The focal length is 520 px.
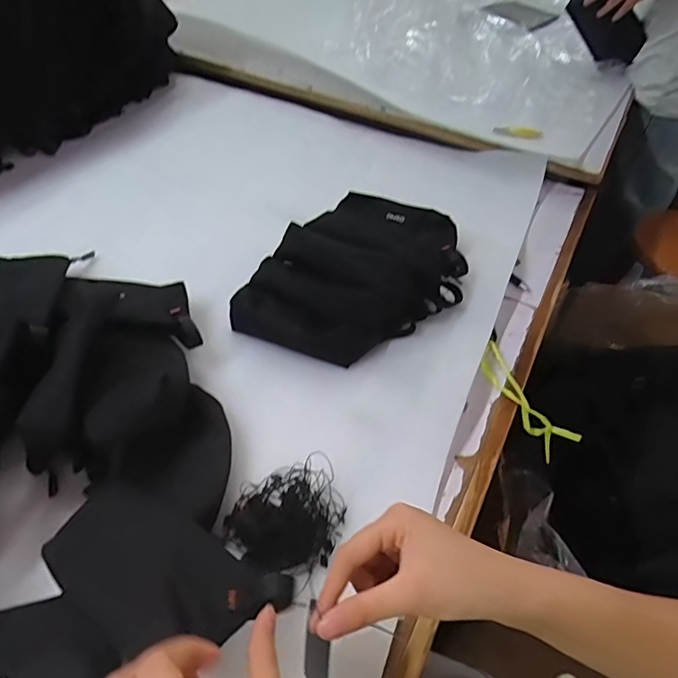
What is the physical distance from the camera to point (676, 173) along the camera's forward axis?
4.008 ft

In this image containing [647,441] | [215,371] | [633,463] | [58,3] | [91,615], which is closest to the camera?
[91,615]

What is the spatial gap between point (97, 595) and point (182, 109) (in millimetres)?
879

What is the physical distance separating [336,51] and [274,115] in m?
0.189

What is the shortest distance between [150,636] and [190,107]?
0.925 metres

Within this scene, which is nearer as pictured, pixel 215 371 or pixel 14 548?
pixel 14 548

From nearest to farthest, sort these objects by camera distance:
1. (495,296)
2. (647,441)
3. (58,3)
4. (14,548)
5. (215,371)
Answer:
(14,548), (215,371), (495,296), (58,3), (647,441)

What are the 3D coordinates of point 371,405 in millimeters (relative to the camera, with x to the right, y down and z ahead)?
(36, 74, 572)

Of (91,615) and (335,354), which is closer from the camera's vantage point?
(91,615)

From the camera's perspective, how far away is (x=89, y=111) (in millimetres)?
931

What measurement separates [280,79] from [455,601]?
3.286ft

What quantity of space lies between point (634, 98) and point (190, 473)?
3.946ft

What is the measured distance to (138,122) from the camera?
97.0 centimetres

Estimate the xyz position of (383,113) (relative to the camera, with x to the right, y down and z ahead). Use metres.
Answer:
(0.083, -0.418, 0.964)

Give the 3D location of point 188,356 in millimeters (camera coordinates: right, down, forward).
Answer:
(-169, 20, 582)

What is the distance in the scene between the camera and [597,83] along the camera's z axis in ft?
3.562

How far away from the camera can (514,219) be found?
2.858 feet

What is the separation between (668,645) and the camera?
1.050ft

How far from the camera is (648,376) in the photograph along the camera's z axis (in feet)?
3.504

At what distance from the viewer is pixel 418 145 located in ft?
3.025

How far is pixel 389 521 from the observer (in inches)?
13.04

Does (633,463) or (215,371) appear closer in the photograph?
(215,371)

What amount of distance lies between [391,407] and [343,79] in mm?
670
